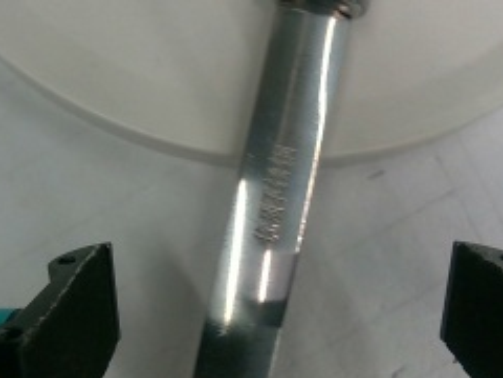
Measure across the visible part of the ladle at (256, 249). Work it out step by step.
Real span ≈ 1.6 cm
Opposite edges: (225, 241), (296, 259)
Span in pixels = √((296 − 225)² + (259 − 241)²) = 73 px
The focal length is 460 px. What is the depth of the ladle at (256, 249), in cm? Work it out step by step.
Depth = focal length × real span / span in pixels = 460 × 1.6 / 73 = 10.1 cm
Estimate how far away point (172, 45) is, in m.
0.10
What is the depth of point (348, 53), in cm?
10.5
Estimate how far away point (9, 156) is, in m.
0.11
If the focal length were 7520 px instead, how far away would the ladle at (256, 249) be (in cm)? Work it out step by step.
Depth = focal length × real span / span in pixels = 7520 × 1.6 / 73 = 164.8 cm
